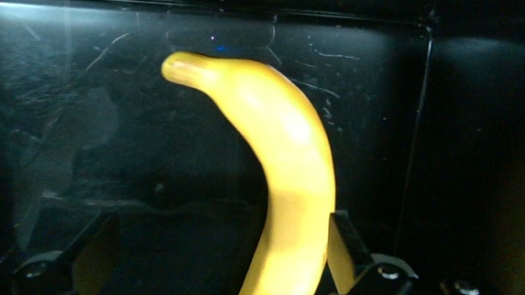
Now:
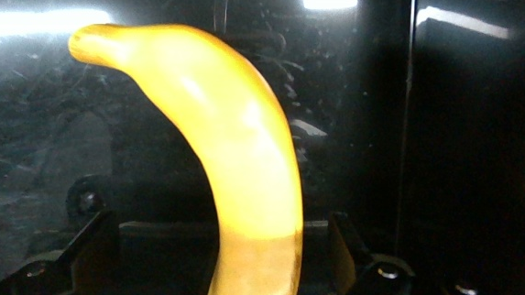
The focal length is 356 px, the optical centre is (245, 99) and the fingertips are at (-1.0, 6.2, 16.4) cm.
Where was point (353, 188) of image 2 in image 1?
[368, 191]
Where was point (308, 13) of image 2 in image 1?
[346, 53]
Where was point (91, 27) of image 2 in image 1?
[182, 56]
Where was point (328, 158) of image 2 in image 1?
[351, 166]
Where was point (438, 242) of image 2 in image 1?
[433, 237]
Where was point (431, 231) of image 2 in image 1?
[427, 228]
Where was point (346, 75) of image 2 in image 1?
[371, 104]
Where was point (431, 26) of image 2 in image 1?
[441, 74]
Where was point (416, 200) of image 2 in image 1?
[417, 203]
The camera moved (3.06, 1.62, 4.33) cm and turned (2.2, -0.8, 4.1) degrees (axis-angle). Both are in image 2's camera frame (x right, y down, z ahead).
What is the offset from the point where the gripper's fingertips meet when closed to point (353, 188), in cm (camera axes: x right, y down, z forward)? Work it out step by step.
Match in image 1: (368, 191)
Lens distortion: small
Without the rotation = (368, 191) rotated by (-2.2, 0.8, -4.1) degrees = (382, 197)
Parallax in x = 382 - 353 = 29 px
Pixels from centre = 382 - 245 = 137 px
Depth = (focal length · move right - pixels from centre · move ahead) / parallax = (356 · 3.06 - 137 · 4.33) / 29 = (1089.36 - 593.21) / 29 = 496.15 / 29 = 17.1 cm
Right of the camera = (x - centre x) · depth / focal length = (353 - 245) · 17.1 / 356 = 5.2 cm
Down from the camera = (y - centre y) · depth / focal length = (188 - 99) · 17.1 / 356 = 4.3 cm
Offset = (right, down, depth) - fingertips = (5.2, 4.3, 17.1) - (-1.0, 6.2, 16.4) = (6.2, -1.9, 0.7) cm
Between the fingers? no
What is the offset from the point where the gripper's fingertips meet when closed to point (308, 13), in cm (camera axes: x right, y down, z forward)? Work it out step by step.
Match in image 1: (346, 53)
Lens distortion: small
Without the rotation = (346, 53) rotated by (-2.2, 0.8, -4.1) degrees = (348, 59)
Parallax in y = 59 - 13 = 46 px
Pixels from centre = 59 - 99 = -40 px
Depth = (focal length · move down - pixels from centre · move ahead) / parallax = (356 · 1.62 - (-40) · 4.33) / 46 = (576.72 - (-173.2)) / 46 = 749.92 / 46 = 16.3 cm
Right of the camera = (x - centre x) · depth / focal length = (308 - 245) · 16.3 / 356 = 2.9 cm
Down from the camera = (y - centre y) · depth / focal length = (13 - 99) · 16.3 / 356 = -3.9 cm
Offset = (right, down, depth) - fingertips = (2.9, -3.9, 16.3) - (-1.0, 6.2, 16.4) = (3.9, -10.1, -0.1) cm
Between the fingers? no
